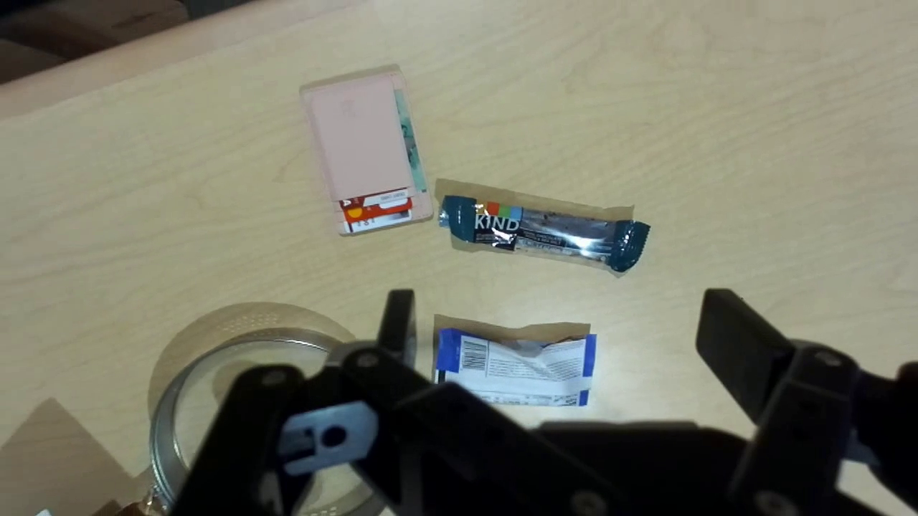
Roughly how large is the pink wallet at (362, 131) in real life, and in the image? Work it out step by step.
Actual span ≈ 11.3 cm
Opposite edges: (350, 79), (384, 227)
Apparent span = √((384 - 350)² + (227 - 79)²) = 152 px
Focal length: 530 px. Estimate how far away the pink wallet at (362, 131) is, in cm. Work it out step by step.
Depth = focal length · actual span / apparent span = 530 · 11.3 / 152 = 39.4 cm
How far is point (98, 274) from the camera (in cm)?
42.4
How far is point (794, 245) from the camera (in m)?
0.449
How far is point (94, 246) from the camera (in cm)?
41.8
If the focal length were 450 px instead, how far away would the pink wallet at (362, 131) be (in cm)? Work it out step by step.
Depth = focal length · actual span / apparent span = 450 · 11.3 / 152 = 33.5 cm
